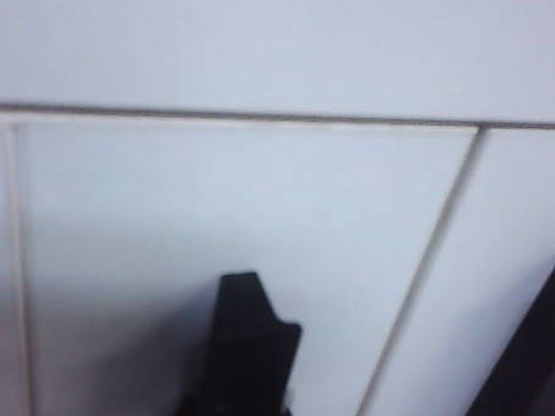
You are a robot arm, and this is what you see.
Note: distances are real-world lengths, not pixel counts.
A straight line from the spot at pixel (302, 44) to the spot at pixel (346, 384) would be 8 centimeters long.
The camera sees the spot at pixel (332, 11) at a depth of 8 centimeters.
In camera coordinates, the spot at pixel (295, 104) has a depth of 8 centimeters.
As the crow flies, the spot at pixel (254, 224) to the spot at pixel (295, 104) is 2 centimeters.
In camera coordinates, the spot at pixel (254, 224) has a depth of 9 centimeters.
